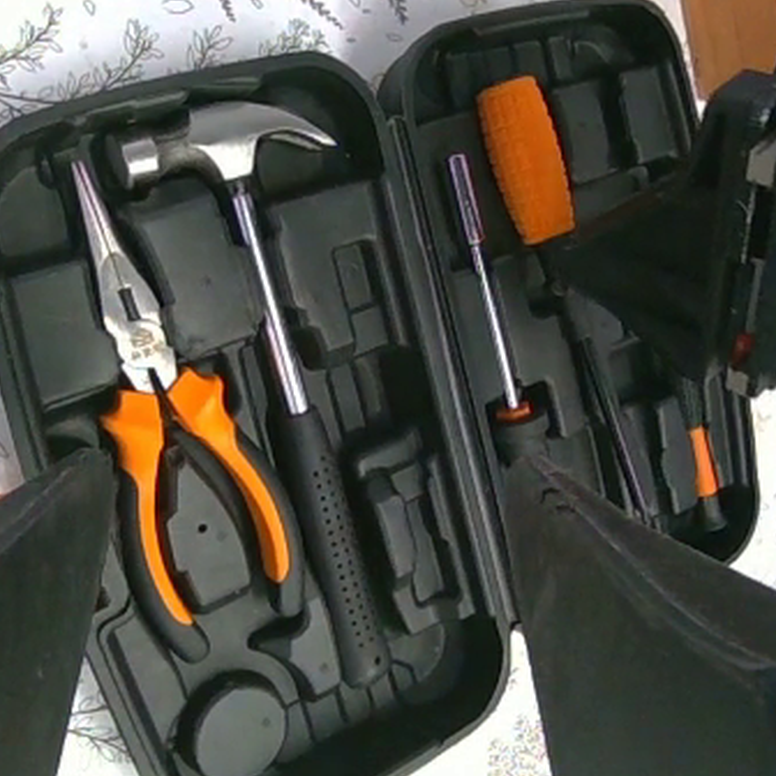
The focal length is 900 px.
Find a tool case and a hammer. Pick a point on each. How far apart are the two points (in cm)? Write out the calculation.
Tool case: at (252, 742), depth ≈ 30.6 cm
Hammer: at (215, 142), depth ≈ 28.4 cm
Gap across the image ≈ 20.1 cm
Depth gap = 30.6 − 28.4 = 2.2 cm
Straight-line distance = √(gap across the image² + depth gap²) = √(20.1² + 2.2²) = 20.2 cm
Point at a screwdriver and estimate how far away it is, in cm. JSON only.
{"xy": [518, 426], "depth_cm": 34.0}
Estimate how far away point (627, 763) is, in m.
0.089
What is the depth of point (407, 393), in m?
0.330
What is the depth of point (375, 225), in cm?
31.0
